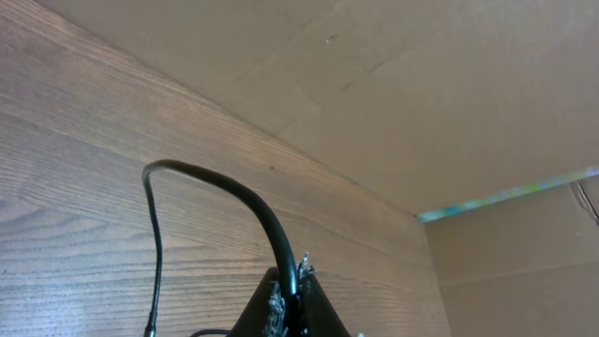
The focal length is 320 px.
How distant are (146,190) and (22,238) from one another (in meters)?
0.128

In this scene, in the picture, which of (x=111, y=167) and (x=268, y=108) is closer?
(x=111, y=167)

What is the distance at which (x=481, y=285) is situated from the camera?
0.954 meters

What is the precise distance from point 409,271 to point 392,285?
124mm

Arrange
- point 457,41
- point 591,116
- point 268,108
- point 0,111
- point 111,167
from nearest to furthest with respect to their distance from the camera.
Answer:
1. point 0,111
2. point 111,167
3. point 457,41
4. point 268,108
5. point 591,116

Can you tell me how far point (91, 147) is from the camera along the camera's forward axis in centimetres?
37.5

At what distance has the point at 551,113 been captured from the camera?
0.658 m

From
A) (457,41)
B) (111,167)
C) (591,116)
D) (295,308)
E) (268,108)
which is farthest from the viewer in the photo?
(591,116)

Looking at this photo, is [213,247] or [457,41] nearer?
[213,247]

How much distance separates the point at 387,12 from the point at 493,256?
84.2cm

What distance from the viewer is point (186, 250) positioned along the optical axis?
0.418m

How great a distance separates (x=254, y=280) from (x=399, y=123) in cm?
41.6

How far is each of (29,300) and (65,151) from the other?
156mm

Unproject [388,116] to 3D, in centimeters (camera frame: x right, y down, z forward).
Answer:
(17.6, -10.2, 63.7)

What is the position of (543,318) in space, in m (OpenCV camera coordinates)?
(0.638, 0.393, 0.832)

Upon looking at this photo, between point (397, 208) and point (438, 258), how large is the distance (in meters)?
0.238

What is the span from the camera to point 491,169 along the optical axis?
85.1 cm

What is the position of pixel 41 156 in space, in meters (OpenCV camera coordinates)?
(-0.274, -0.013, 0.334)

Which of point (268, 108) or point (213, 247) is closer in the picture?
point (213, 247)

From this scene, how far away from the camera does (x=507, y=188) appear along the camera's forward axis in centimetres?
95.2

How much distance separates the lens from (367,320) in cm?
66.1

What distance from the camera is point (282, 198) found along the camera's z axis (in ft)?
1.983

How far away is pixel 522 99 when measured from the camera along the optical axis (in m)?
0.615
